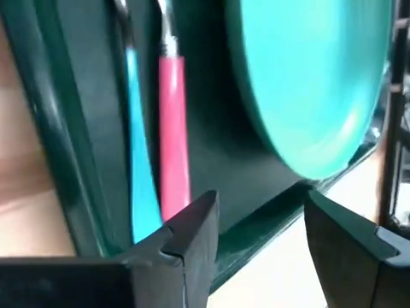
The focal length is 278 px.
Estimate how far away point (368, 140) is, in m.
0.391
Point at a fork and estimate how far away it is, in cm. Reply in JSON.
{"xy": [174, 145], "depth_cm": 14.9}
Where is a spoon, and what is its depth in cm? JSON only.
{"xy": [140, 172], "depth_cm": 14.3}
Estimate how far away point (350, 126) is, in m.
0.283
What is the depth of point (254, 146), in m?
0.220
